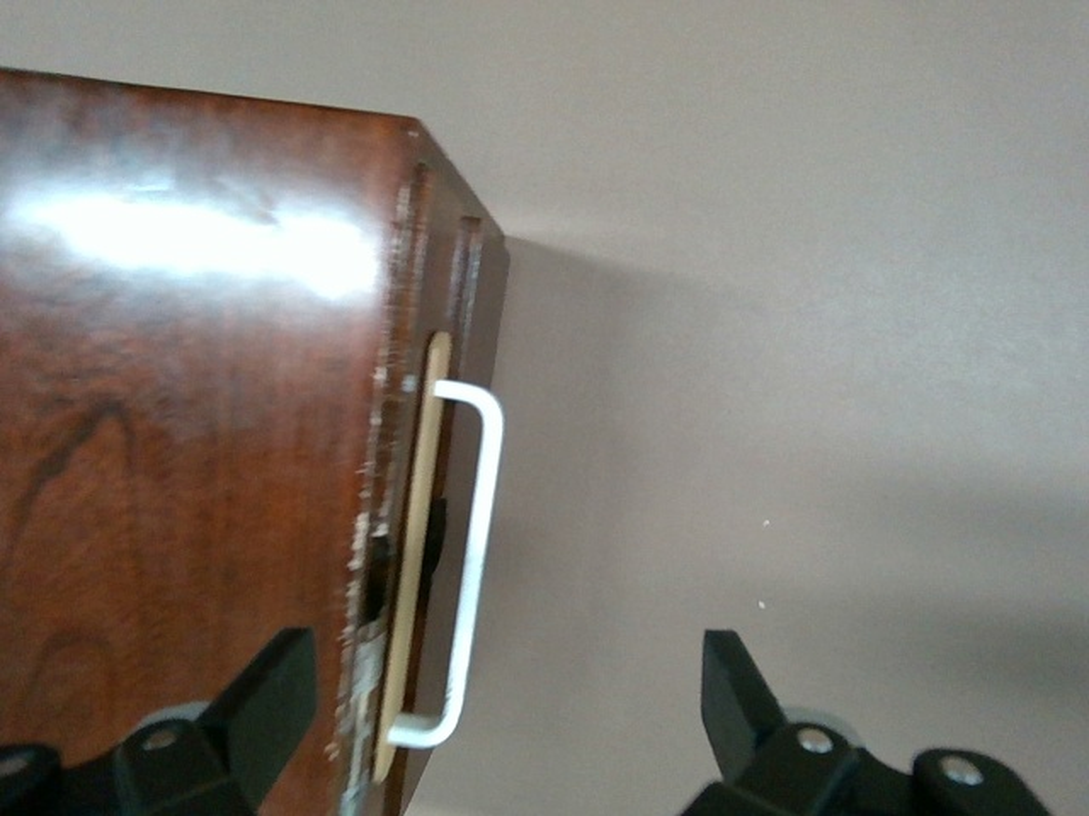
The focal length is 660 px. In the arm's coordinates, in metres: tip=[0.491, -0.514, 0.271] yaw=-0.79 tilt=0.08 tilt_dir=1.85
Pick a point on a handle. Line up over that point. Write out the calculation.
Handle: pixel (477, 544)
Spot straight below the gripper: (566, 488)
Error right in the image ≈ -0.031 m
Error up in the image ≈ 0.000 m
Image right, in the arm's axes = (cos(yaw), sin(yaw)) = (cos(-0.79), sin(-0.79)) = (0.704, -0.710)
Image up, in the arm's axes = (-sin(yaw), cos(yaw)) = (0.710, 0.704)
Move = error right × image right + error up × image up = -0.031 × (0.704, -0.710) + 0.000 × (0.710, 0.704) = (-0.022, 0.022) m
Goal = tip + move = (0.491, -0.514) + (-0.022, 0.022) = (0.469, -0.492) m
Distance to move = √((-0.022)² + 0.022²) = 0.031 m
Lined up to begin with (within 0.02 m)? 0.031 ≥ 0.02, so no
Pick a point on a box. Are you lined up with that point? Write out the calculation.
Box: pixel (188, 425)
Spot straight below the gripper: (566, 488)
Error right in the image ≈ -0.125 m
Error up in the image ≈ 0.057 m
Image right, in the arm's axes = (cos(yaw), sin(yaw)) = (cos(-0.79), sin(-0.79)) = (0.704, -0.710)
Image up, in the arm's axes = (-sin(yaw), cos(yaw)) = (0.710, 0.704)
Move = error right × image right + error up × image up = -0.125 × (0.704, -0.710) + 0.057 × (0.710, 0.704) = (-0.048, 0.129) m
Goal = tip + move = (0.491, -0.514) + (-0.048, 0.129) = (0.443, -0.385) m
Distance to move = √((-0.048)² + 0.129²) = 0.138 m
Lined up (within 0.02 m)? 0.138 ≥ 0.02, so no
